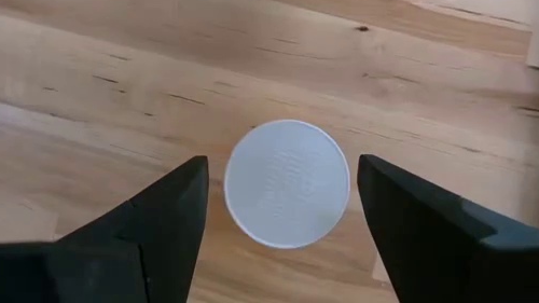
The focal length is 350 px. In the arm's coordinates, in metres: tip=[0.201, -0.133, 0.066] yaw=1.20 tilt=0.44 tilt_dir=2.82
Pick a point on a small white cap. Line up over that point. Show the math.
Small white cap: at (287, 180)
Where the gripper would land: (286, 166)
Offset right in the image ≈ 0.000 m
Offset up in the image ≈ -0.004 m
Image right, in the arm's axes = (cos(yaw), sin(yaw)) = (cos(1.20), sin(1.20)) = (0.362, 0.932)
Image up, in the arm's axes = (-sin(yaw), cos(yaw)) = (-0.932, 0.362)
Move = offset right × image right + offset up × image up = 0.000 × (0.362, 0.932) + (-0.004) × (-0.932, 0.362) = (0.004, -0.001) m
Target = tip + move = (0.201, -0.133) + (0.004, -0.001) = (0.205, -0.134) m
Distance to move = √(0.004² + (-0.001)²) = 0.004 m
Lined up before moving (within 0.02 m)? 0.004 < 0.02, so yes
